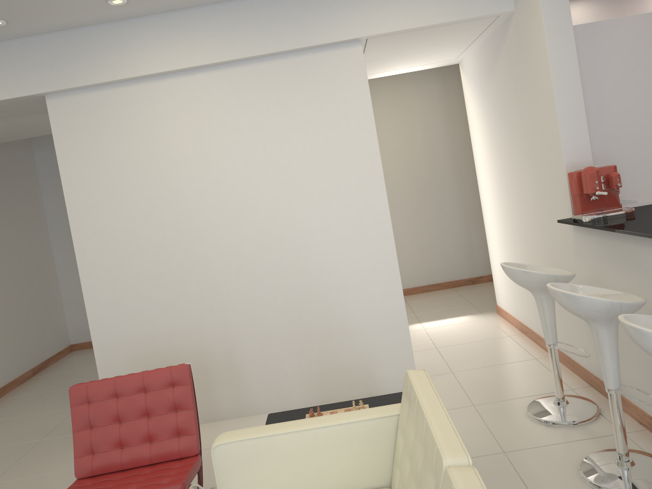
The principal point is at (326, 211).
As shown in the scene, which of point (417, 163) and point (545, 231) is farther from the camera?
point (417, 163)

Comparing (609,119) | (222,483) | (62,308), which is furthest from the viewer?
(62,308)

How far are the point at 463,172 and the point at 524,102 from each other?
3.48 m

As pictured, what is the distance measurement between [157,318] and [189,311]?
0.26 metres

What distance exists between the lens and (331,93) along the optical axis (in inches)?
172

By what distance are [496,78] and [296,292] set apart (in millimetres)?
2536

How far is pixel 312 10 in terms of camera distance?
424cm

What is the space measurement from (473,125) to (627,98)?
205 centimetres

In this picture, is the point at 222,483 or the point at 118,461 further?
the point at 118,461

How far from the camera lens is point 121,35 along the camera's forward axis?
14.0 ft

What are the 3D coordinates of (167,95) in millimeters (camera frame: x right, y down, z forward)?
(-1232, -895, 4371)

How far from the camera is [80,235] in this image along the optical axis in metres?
4.43

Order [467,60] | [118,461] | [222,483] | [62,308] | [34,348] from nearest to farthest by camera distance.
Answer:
[222,483] < [118,461] < [467,60] < [34,348] < [62,308]

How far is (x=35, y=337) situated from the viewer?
7116 millimetres

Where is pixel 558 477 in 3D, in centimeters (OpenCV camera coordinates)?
(122, 139, 295)

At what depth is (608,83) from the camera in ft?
13.0

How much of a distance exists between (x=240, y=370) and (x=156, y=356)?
2.22ft

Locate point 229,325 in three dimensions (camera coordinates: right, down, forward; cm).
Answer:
(-76, 90, 445)

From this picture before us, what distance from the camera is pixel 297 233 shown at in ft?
14.5

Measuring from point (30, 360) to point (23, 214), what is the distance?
1.86 meters

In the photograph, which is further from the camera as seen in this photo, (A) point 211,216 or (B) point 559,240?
(A) point 211,216

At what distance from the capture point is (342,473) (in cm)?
231

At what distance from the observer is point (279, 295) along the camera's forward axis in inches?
175
